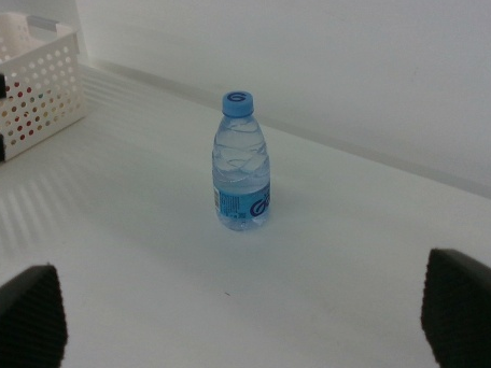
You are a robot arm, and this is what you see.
measured fingertip distance to the bottle (centimeters) = 40.6
